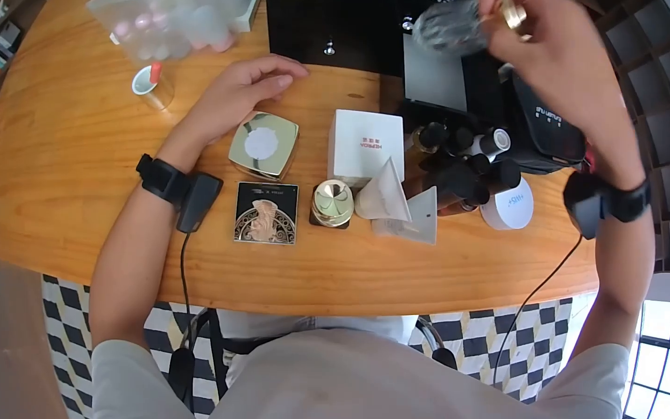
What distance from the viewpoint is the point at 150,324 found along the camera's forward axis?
95.5 centimetres

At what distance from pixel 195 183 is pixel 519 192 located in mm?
409

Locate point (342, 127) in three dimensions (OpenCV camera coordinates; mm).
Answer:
(8, -82, 280)

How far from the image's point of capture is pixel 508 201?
1.091 ft

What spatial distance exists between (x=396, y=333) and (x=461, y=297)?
189mm

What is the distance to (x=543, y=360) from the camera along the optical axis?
3.909ft

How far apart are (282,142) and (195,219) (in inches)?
5.00

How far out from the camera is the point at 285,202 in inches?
12.37

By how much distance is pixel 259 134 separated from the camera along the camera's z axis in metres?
0.291

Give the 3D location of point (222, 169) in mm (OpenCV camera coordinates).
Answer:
(-136, -49, 326)

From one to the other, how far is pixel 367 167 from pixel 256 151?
11.6 cm

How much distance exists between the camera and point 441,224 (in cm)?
35.6

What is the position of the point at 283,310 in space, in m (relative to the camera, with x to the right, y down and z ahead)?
(-0.061, 0.120, 0.321)

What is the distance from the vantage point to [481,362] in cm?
111.9

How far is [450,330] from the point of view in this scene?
112.2 centimetres

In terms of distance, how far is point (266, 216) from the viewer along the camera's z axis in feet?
1.010
